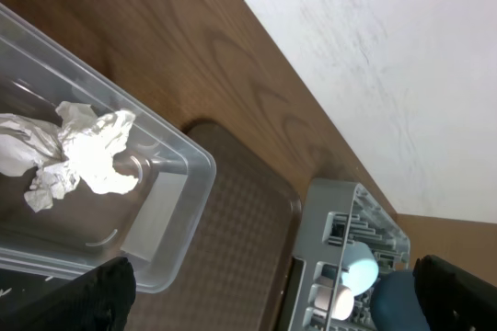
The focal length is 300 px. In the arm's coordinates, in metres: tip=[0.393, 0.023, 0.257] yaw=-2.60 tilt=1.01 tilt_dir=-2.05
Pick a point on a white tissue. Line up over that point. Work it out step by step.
White tissue: pixel (22, 142)
Going straight down, the gripper lands at: (22, 203)
Gap right in the image ≈ -0.009 m
Gap up in the image ≈ 0.049 m
Image right, in the arm's axes = (cos(yaw), sin(yaw)) = (cos(-2.60), sin(-2.60)) = (-0.857, -0.516)
Image up, in the arm's axes = (-sin(yaw), cos(yaw)) = (0.516, -0.857)
Move = gap right · image right + gap up · image up = -0.009 · (-0.857, -0.516) + 0.049 · (0.516, -0.857) = (0.033, -0.037) m
Target = tip + move = (0.393, 0.023) + (0.033, -0.037) = (0.426, -0.014) m
Length of the move = √(0.033² + (-0.037)²) = 0.050 m
Lined up to begin with (within 0.02 m)? 0.050 ≥ 0.02, so no
